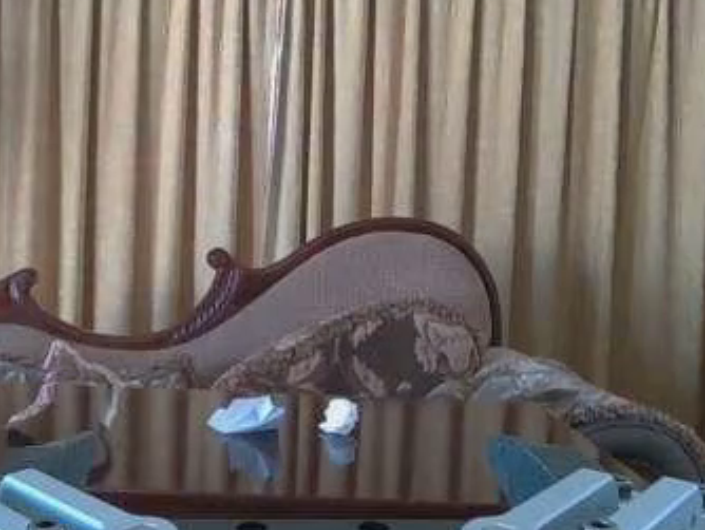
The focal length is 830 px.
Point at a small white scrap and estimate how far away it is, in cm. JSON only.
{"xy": [245, 412], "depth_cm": 96.2}
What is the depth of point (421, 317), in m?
2.106
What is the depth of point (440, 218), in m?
2.926
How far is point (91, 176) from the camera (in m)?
2.926
